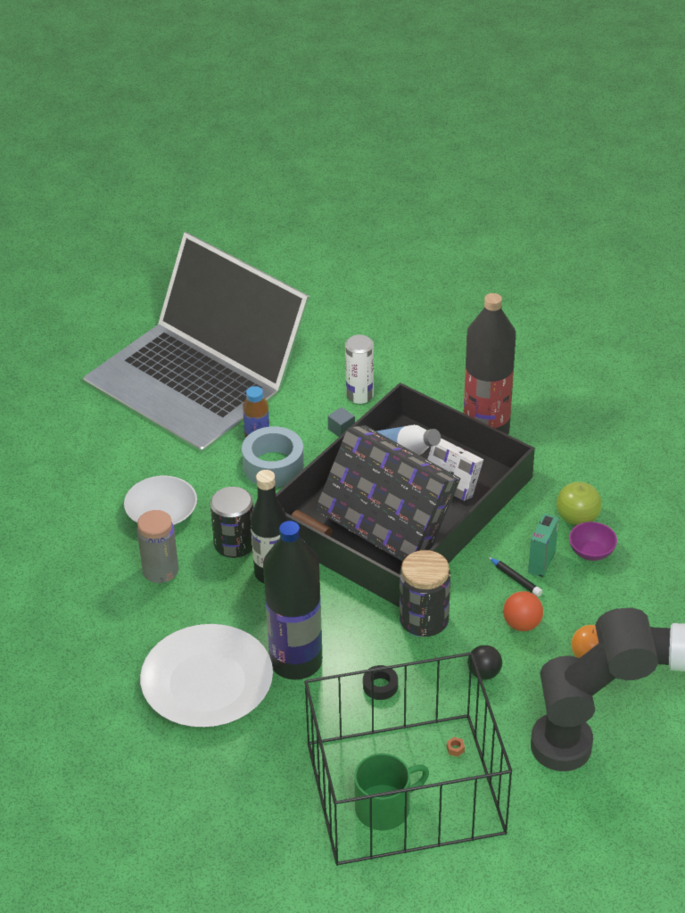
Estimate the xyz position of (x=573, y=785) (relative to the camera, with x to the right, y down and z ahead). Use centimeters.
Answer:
(35.8, 50.9, 276.7)

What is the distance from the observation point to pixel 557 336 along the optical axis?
3552mm

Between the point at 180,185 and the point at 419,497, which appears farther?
the point at 180,185

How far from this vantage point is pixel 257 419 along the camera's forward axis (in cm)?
330.1

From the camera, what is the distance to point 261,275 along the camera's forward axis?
11.218 feet

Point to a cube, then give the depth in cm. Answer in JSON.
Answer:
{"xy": [340, 421], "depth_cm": 332.8}

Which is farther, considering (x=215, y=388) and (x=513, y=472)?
(x=215, y=388)

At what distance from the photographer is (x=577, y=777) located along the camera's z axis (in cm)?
277.7

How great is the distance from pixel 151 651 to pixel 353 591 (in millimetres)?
366

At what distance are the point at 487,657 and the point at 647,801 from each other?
13.46 inches

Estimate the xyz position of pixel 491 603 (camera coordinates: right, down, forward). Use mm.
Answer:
(252, 249, 3043)

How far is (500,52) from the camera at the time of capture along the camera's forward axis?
433.4 cm

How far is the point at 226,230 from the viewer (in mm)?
3826

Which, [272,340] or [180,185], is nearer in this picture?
[272,340]

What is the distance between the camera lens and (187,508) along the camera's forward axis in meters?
3.203

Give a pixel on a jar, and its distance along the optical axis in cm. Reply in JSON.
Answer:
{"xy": [157, 546], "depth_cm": 301.9}

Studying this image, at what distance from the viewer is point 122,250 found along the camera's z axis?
3.781 m

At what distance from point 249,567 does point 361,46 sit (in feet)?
5.709

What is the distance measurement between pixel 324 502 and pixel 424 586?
1.018 ft
